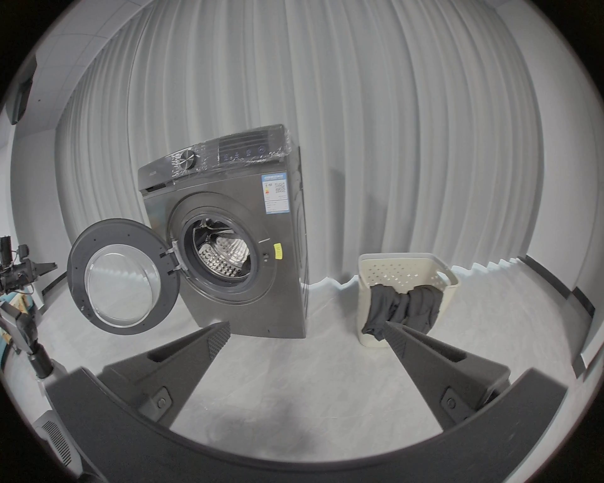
camera to point (191, 156) distance pls
[cm] A rough figure will do.
39
Which is closer to where the photo was taken from, point (302, 307) or point (342, 238)?
point (302, 307)
How far into the scene is point (239, 351), counting from the camera? [cm] A rough figure will do.
65
Give the depth of point (405, 272) relative to the camera. [cm] A rough figure will do.
70
Out of point (194, 238) and point (395, 228), which is closer in?
point (194, 238)
